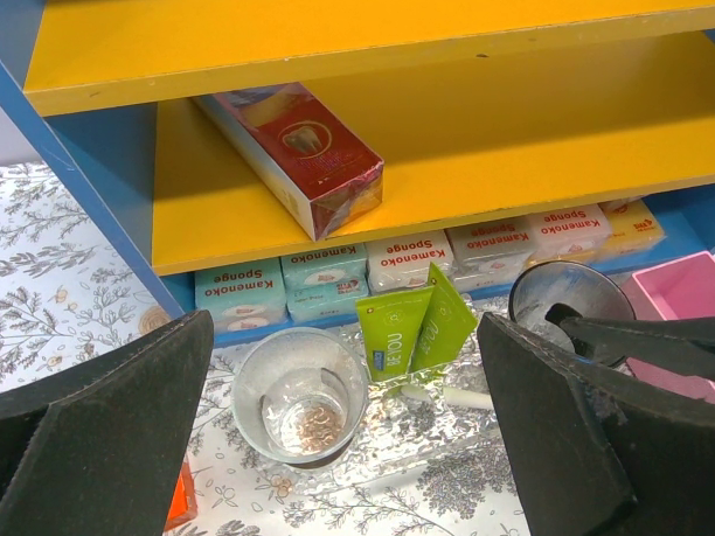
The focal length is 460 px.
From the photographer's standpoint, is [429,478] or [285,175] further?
[429,478]

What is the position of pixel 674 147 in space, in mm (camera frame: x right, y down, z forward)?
(237, -90, 342)

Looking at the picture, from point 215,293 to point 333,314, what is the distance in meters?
0.10

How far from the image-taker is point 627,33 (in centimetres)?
20.8

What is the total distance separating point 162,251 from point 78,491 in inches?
9.21

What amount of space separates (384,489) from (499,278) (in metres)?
0.20

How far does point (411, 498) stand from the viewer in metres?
0.35

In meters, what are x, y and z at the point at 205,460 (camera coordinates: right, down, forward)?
(-0.121, 0.153, 0.360)

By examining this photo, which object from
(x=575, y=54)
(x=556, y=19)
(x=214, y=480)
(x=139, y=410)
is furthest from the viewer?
(x=575, y=54)

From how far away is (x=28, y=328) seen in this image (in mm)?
418

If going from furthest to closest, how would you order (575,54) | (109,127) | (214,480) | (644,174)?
(575,54)
(214,480)
(644,174)
(109,127)

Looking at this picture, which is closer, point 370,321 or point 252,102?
point 370,321

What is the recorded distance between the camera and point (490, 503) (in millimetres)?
345

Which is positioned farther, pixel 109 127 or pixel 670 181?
pixel 670 181

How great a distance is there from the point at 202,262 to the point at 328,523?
21.4cm

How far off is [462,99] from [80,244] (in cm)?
40.0

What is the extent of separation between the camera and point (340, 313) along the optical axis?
405mm

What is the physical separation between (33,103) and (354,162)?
16.0cm

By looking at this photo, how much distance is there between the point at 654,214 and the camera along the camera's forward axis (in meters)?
0.47

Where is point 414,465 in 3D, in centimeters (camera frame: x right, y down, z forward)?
(4.4, 15.4, 35.6)

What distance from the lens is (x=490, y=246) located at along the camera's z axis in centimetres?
38.4

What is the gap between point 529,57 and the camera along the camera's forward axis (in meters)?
0.39

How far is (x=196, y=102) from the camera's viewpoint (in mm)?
355
